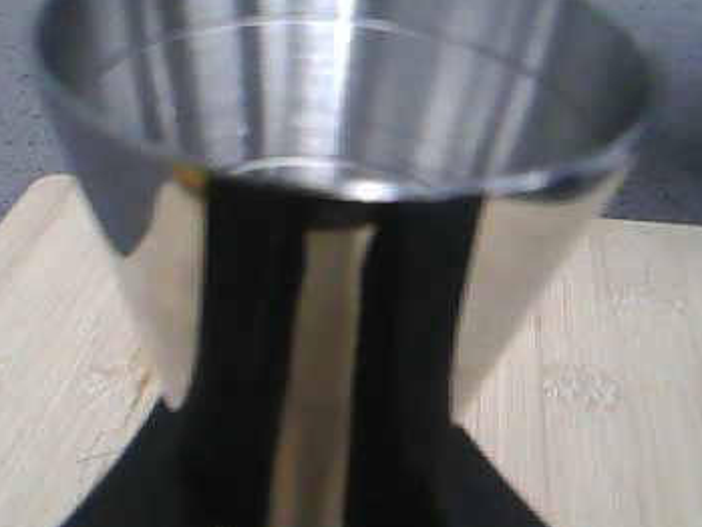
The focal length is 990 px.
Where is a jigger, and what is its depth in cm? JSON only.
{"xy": [344, 141], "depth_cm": 10.3}
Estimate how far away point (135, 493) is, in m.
0.085
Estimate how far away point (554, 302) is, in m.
0.292
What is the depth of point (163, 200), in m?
0.061
